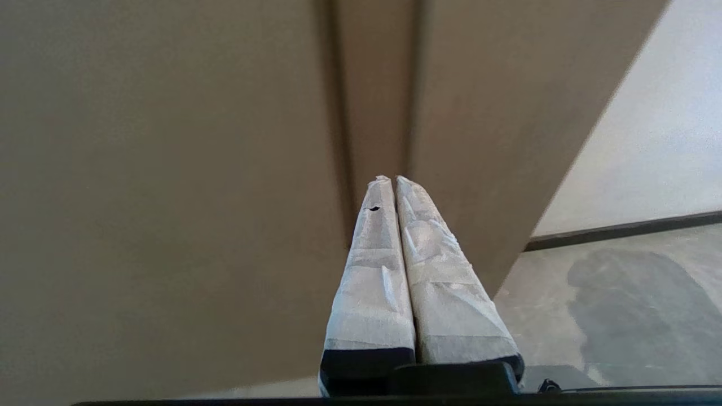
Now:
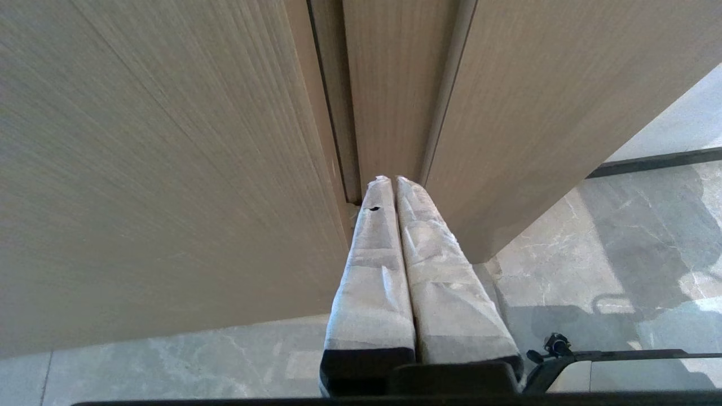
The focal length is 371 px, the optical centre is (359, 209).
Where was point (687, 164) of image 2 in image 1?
[652, 232]
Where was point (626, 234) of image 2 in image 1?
[607, 295]
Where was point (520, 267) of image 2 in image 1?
[511, 327]
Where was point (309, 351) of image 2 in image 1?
out of view
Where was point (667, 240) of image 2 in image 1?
[646, 301]
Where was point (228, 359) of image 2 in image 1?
out of view
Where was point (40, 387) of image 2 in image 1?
out of view
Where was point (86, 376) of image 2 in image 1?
out of view
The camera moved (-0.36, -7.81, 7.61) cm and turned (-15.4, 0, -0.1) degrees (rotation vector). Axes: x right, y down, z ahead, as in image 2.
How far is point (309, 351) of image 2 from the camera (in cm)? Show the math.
Match in image 1: out of view, so can't triangulate
Depth: about 67.7 cm
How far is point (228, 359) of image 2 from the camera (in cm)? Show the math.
Match in image 1: out of view, so can't triangulate
Depth: about 67.8 cm
